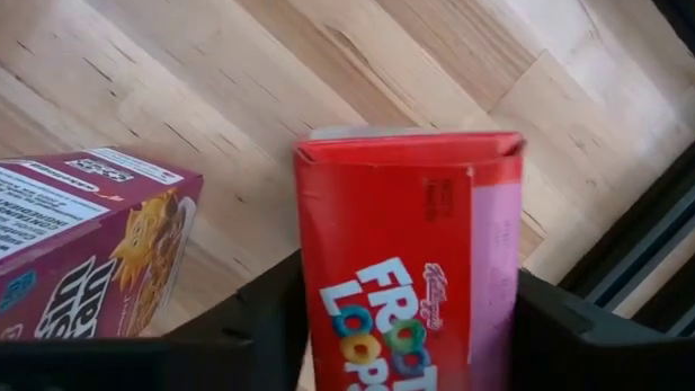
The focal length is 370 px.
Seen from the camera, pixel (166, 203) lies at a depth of 137 mm.
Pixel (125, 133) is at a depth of 174 mm.
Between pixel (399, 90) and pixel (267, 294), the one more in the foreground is pixel (267, 294).
